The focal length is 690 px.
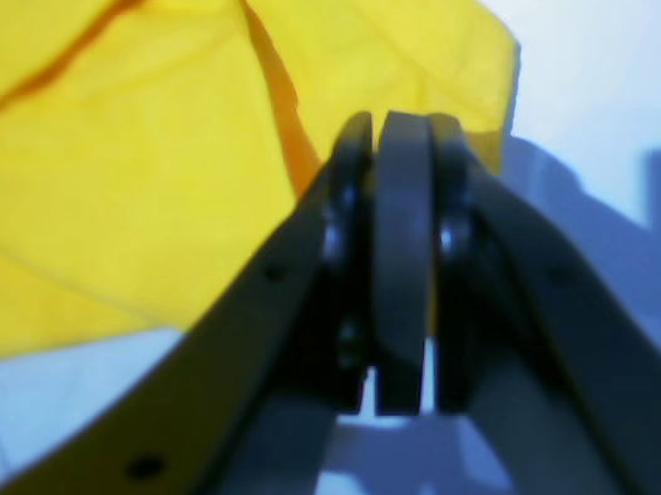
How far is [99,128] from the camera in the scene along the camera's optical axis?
0.172 m

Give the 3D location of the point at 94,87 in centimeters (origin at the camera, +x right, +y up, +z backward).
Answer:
(-5.5, 3.8, -17.0)

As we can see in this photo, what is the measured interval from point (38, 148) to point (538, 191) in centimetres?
12.2

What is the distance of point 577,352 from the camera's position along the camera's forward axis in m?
0.068

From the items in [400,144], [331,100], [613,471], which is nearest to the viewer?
[613,471]

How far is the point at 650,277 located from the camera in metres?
0.141

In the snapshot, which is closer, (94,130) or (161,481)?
(161,481)

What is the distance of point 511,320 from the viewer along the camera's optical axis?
0.257ft

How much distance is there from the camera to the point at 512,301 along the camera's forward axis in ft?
0.260

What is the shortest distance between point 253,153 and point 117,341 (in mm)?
68

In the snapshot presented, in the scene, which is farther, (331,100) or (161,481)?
(331,100)

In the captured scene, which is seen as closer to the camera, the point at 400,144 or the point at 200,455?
the point at 200,455

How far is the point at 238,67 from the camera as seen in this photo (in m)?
0.155

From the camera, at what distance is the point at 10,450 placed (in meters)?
0.213

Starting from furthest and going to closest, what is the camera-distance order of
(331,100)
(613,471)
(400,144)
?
(331,100) → (400,144) → (613,471)

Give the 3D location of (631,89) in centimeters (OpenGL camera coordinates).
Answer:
(6.1, 3.2, -13.2)

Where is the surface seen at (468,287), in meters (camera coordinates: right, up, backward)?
(0.019, -0.005, -0.090)

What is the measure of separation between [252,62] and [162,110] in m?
0.026

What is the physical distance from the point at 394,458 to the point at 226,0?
0.380ft

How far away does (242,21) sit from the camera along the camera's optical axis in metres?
0.153

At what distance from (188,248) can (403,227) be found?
0.091m

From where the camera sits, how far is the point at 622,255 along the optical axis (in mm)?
142
